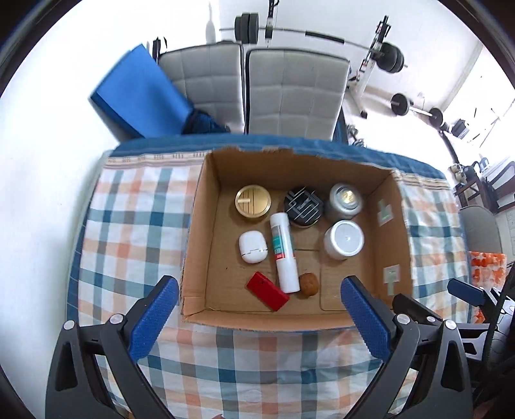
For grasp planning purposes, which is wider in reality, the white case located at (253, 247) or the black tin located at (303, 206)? the black tin
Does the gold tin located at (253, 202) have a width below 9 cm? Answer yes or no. yes
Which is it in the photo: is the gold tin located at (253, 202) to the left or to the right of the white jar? left
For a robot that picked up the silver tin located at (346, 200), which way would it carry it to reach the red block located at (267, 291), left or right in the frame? left
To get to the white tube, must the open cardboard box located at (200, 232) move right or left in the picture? right
